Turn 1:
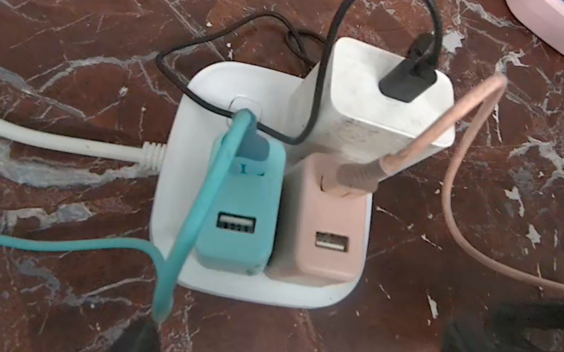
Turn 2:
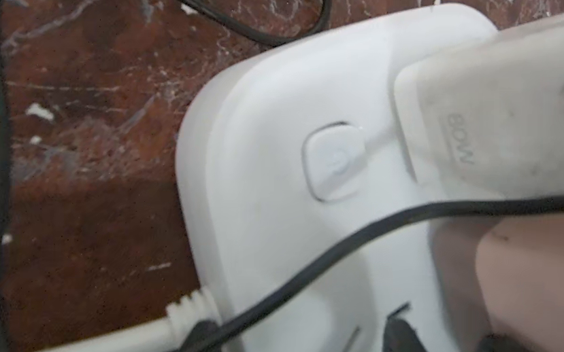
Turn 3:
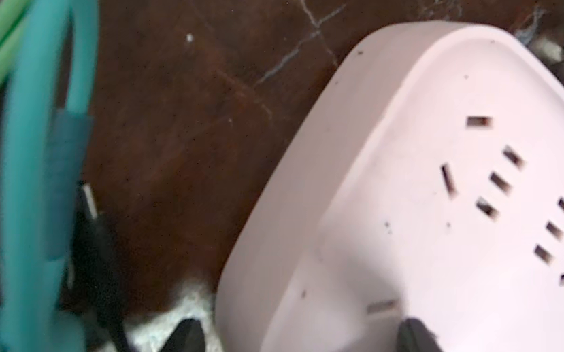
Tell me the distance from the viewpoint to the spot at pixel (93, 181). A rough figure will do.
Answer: 99 mm
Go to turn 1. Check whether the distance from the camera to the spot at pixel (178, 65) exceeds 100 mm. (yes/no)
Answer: yes
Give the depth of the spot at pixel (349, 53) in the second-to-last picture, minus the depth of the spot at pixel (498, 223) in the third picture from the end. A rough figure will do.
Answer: -179 mm
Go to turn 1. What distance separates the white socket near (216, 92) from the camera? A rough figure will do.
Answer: 213 mm
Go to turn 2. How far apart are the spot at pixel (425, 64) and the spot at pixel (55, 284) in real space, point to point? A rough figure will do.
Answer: 93 mm
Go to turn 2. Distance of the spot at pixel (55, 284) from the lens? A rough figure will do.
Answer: 108 mm
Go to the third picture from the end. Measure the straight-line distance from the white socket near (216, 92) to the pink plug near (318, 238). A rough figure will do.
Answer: 85 mm
